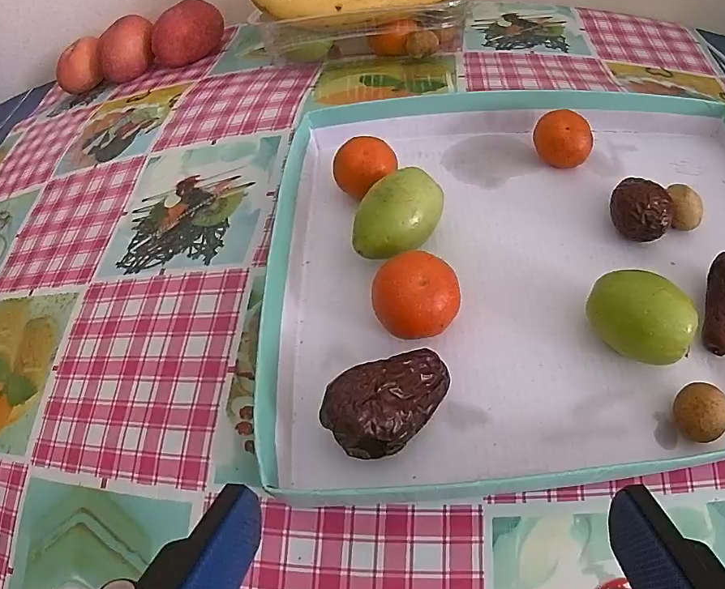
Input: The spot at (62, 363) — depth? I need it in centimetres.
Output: 26.3
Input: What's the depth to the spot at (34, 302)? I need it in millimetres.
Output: 299
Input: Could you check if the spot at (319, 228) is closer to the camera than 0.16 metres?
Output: No
